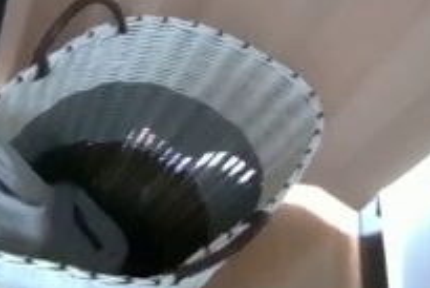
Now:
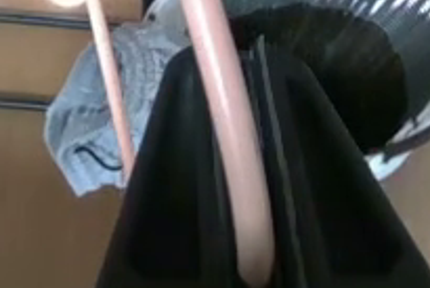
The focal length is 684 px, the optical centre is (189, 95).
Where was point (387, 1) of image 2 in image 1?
[198, 152]
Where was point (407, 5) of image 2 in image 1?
[216, 158]
